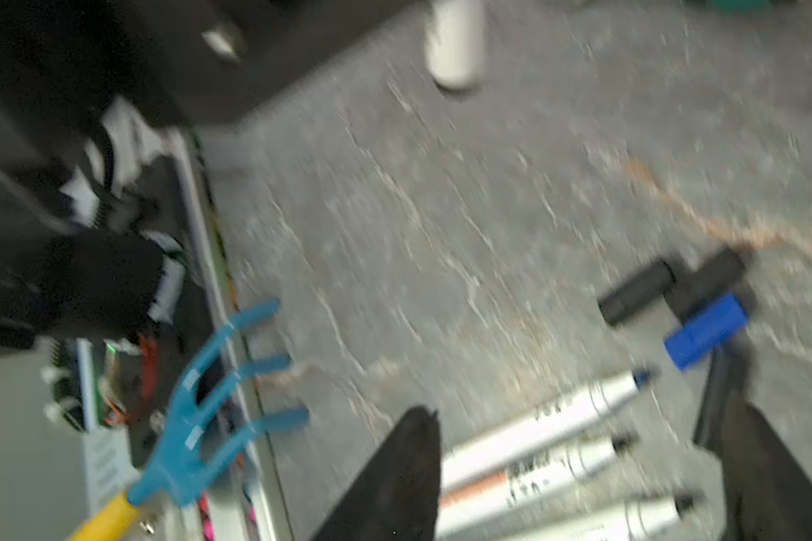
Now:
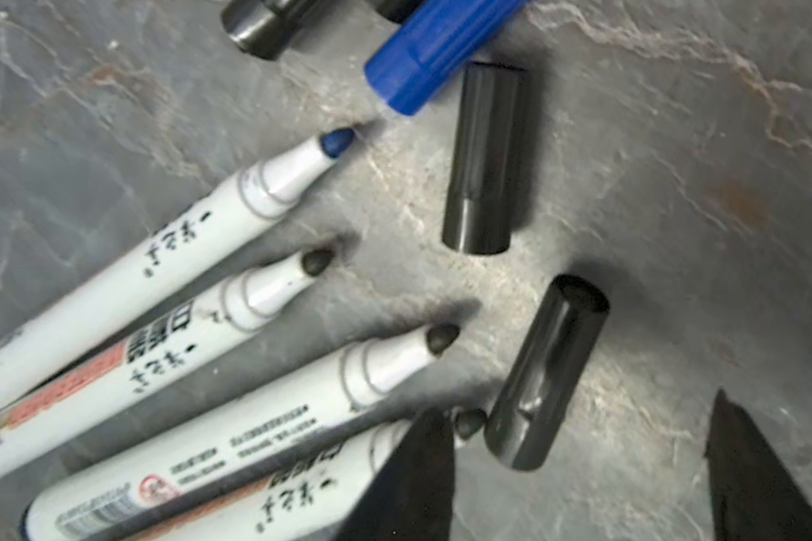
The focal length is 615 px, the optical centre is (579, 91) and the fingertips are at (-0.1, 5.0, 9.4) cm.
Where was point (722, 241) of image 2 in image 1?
out of view
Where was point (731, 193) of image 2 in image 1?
out of view
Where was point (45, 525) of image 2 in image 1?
out of view
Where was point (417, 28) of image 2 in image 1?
[692, 326]
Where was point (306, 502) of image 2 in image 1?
out of view
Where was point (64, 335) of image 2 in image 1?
[469, 461]
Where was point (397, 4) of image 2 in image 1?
[683, 312]
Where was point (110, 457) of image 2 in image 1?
out of view
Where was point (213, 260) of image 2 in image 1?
[567, 430]
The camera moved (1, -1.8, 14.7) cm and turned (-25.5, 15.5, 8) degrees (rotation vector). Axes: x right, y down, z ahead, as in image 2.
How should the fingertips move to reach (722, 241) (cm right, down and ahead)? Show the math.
Match in image 1: out of view, so can't triangulate
Depth ≈ 12.0 cm
Right of the camera ≈ 2.8 cm
Down from the camera ≈ 2.7 cm
From the fingertips = (right, down, depth) - fingertips = (2.8, 2.7, 12.0) - (-0.1, 5.0, 9.4) = (2.9, -2.3, 2.6) cm
Between the fingers? no
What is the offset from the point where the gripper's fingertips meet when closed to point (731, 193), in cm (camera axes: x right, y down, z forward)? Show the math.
Match in image 1: out of view, so can't triangulate
Depth ≈ 11.9 cm
Right of the camera ≈ 2.9 cm
Down from the camera ≈ 1.8 cm
From the fingertips = (right, down, depth) - fingertips = (2.9, 1.8, 11.9) - (-0.1, 5.0, 9.4) = (3.0, -3.2, 2.5) cm
Between the fingers? no
